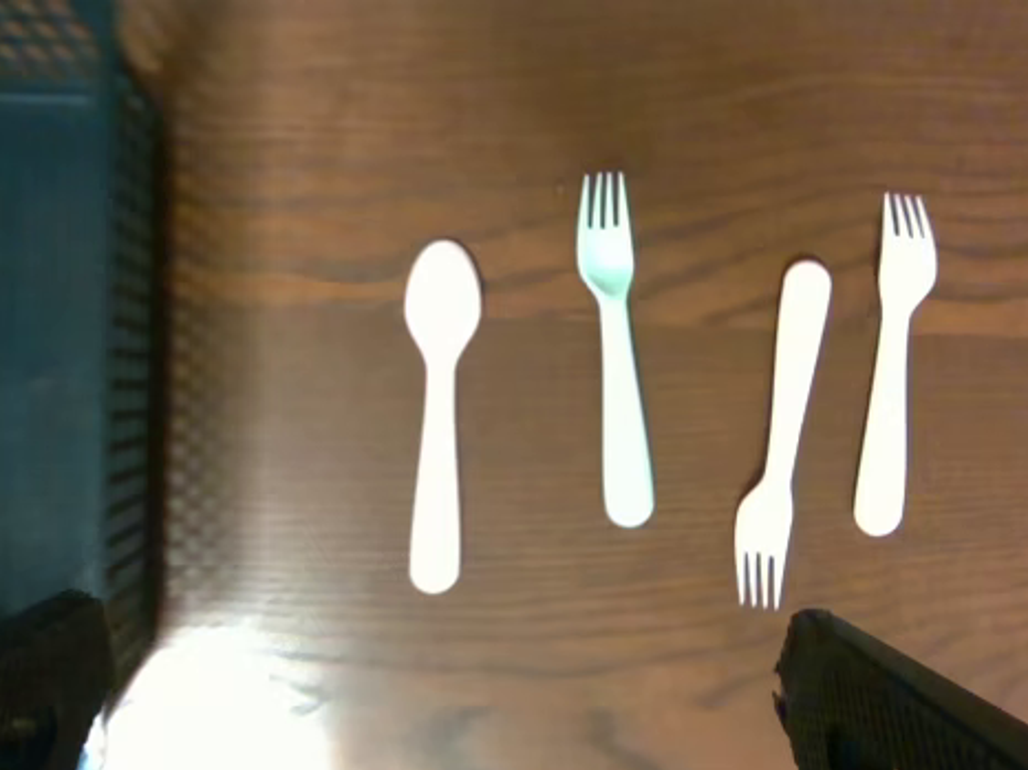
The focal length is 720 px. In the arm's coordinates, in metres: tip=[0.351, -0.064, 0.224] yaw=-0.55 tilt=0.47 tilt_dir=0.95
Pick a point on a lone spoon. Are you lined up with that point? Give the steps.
Lone spoon: pixel (437, 420)
Spot straight below the gripper: (421, 489)
Offset right in the image ≈ 0.008 m
Offset up in the image ≈ 0.032 m
Image right, in the arm's axes = (cos(yaw), sin(yaw)) = (cos(-0.55), sin(-0.55)) = (0.853, -0.523)
Image up, in the arm's axes = (-sin(yaw), cos(yaw)) = (0.523, 0.853)
Move = offset right × image right + offset up × image up = 0.008 × (0.853, -0.523) + 0.032 × (0.523, 0.853) = (0.024, 0.023) m
Goal = tip + move = (0.351, -0.064) + (0.024, 0.023) = (0.375, -0.041) m
Length of the move = √(0.024² + 0.023²) = 0.033 m
Lined up (within 0.02 m)? 0.033 ≥ 0.02, so no
